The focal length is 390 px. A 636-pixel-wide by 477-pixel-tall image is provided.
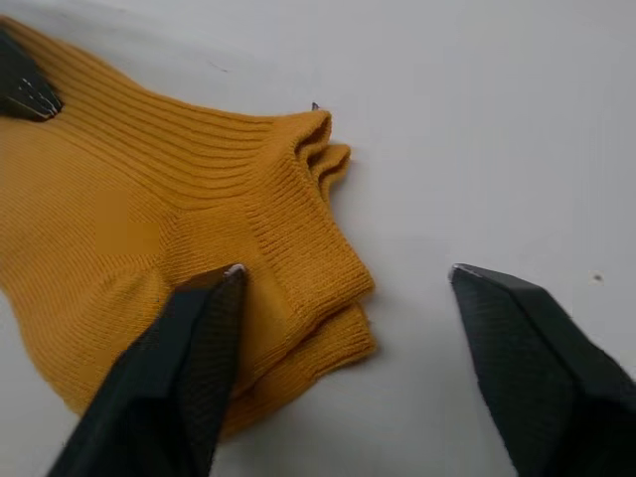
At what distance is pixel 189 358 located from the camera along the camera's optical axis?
0.064m

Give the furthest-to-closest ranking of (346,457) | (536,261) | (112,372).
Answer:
1. (536,261)
2. (346,457)
3. (112,372)

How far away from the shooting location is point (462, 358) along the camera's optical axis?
0.093 meters

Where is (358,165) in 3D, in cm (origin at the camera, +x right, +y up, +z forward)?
(1.3, 2.2, 12.3)

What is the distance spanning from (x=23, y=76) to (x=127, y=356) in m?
0.135

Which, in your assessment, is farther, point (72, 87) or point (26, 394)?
point (72, 87)

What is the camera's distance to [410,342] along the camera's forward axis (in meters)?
0.095

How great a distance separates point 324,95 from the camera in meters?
0.143

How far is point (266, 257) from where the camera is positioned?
0.336 feet

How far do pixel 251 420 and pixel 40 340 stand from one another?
5.4 centimetres

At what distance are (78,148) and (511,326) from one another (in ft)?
0.466

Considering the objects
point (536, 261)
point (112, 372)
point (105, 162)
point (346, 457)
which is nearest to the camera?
point (112, 372)

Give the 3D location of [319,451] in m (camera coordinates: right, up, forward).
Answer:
(0.000, -0.047, 0.084)

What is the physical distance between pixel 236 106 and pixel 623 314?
134 millimetres

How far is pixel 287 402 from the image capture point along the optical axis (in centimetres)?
9.1

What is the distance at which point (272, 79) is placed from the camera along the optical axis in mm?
150

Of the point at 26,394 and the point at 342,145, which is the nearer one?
the point at 26,394

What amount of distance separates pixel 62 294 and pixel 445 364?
98 millimetres

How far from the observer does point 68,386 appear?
3.43 inches

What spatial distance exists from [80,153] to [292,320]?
9.7cm

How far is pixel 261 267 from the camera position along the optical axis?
102 millimetres

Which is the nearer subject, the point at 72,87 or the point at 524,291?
the point at 524,291

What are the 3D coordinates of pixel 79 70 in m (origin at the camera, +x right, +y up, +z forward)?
(-0.091, 0.064, 0.146)
